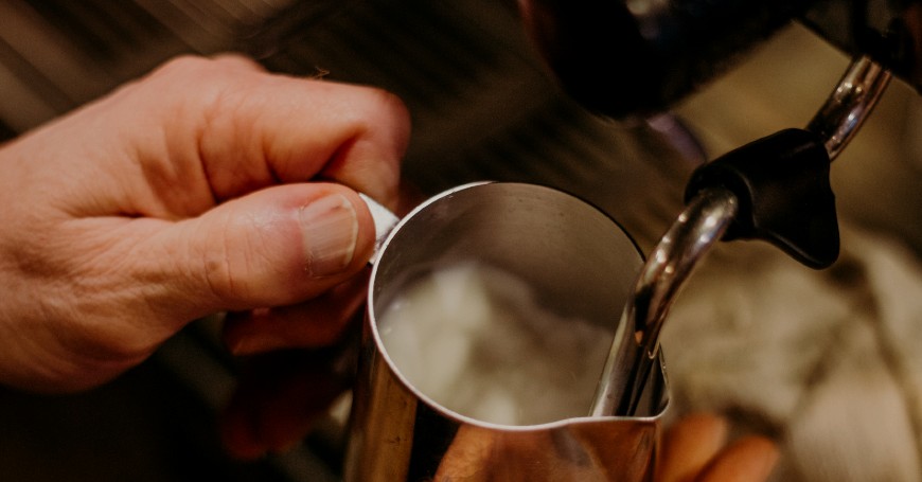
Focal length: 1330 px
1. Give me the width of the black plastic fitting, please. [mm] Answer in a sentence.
Edge to edge, the black plastic fitting spans 34 millimetres.
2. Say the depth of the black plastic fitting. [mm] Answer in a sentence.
The black plastic fitting is at a depth of 359 millimetres.
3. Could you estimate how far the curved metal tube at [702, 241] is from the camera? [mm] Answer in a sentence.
Along the camera's viewing axis, the curved metal tube at [702, 241] is 360 millimetres out.
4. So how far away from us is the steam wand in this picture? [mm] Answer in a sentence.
The camera is separated from the steam wand by 360 millimetres.
